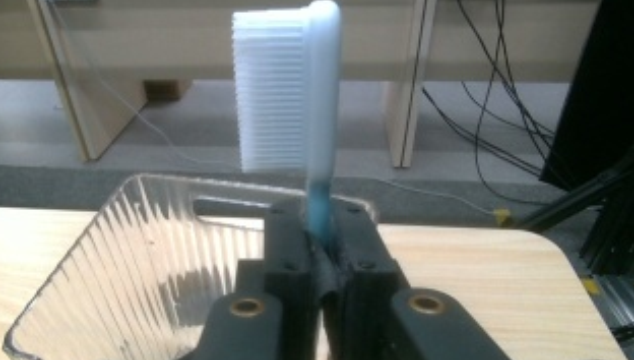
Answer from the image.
[request] Depth estimate for the toothbrush located at (320, 114), please. In m, please.
[reply] Approx. 0.087 m.
[request] Distance of the toothbrush located at (320, 114) relative to the point at (632, 153), in m?
[reply] Approx. 1.232 m.
[request] what depth is the point at (563, 326) at
In m, please.
[reply] Approx. 0.270 m.
[request] What's the length of the vector from the point at (167, 84) to the point at (318, 175), in m?
[reply] Approx. 2.259 m.
[request] distance camera the point at (216, 47)
In m, please.
[reply] Approx. 1.463 m.
[request] How far is the point at (563, 326) away from the point at (216, 47), in m?
[reply] Approx. 1.389 m.
